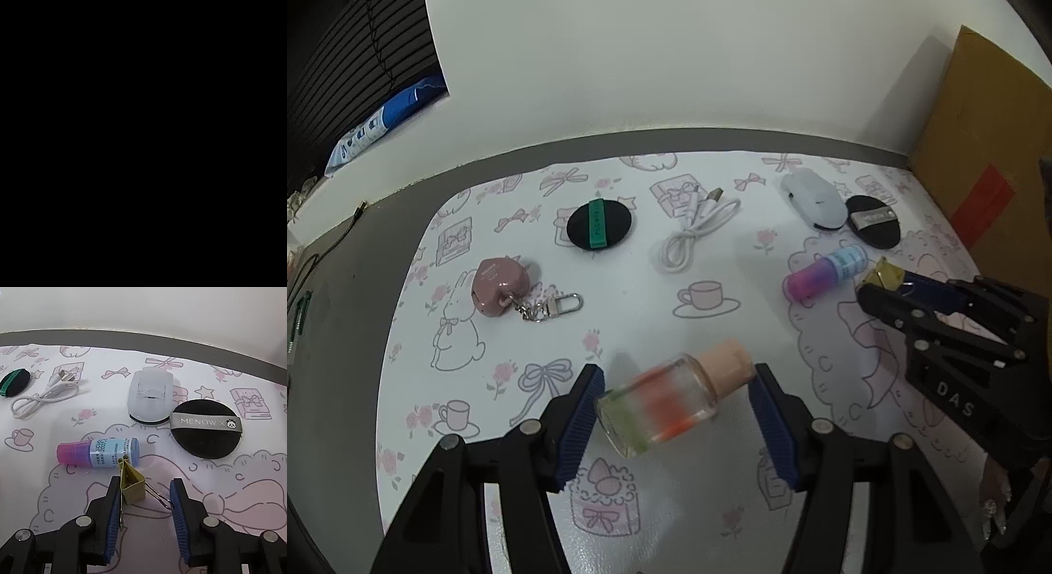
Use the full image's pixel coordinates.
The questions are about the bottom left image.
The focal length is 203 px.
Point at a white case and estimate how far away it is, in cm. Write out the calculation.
Location: (150, 398)
Opposite edges: (127, 396), (172, 396)
Apparent size = 172 − 127 = 45 px
True size ≈ 3.7 cm
Depth = focal length × true size ÷ apparent size = 203 × 3.7 ÷ 45 = 16.7 cm
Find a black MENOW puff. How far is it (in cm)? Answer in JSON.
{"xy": [206, 428], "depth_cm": 14.1}
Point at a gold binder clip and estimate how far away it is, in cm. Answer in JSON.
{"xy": [132, 484], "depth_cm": 12.5}
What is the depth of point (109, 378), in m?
0.196
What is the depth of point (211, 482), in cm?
13.2
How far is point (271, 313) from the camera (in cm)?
17.2
